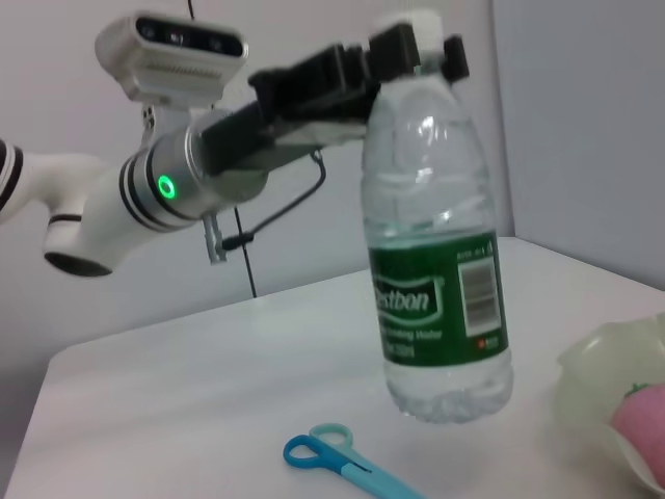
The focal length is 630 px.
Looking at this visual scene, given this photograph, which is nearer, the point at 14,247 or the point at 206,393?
the point at 206,393

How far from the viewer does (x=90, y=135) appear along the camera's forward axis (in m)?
0.703

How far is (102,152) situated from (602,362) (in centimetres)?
55.8

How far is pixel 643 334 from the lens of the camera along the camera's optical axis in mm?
440

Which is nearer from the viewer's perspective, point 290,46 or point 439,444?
point 439,444

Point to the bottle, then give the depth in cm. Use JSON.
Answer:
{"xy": [443, 281], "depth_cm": 27.9}

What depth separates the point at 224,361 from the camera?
0.627 metres

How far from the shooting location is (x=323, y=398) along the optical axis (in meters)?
0.521

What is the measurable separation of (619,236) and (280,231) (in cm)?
39.7

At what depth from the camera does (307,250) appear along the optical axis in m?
0.824

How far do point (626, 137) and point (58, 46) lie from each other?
591mm

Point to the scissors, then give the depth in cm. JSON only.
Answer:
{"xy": [344, 457], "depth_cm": 42.6}

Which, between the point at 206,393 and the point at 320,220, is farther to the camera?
the point at 320,220

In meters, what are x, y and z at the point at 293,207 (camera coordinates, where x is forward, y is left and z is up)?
(0.803, 0.059, 0.056)

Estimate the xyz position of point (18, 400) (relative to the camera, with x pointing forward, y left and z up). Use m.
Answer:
(0.738, 0.373, -0.174)

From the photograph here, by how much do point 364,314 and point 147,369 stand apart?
0.757 ft

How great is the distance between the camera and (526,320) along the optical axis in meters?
0.603

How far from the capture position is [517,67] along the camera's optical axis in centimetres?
76.8

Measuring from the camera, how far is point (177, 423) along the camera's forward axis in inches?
20.58
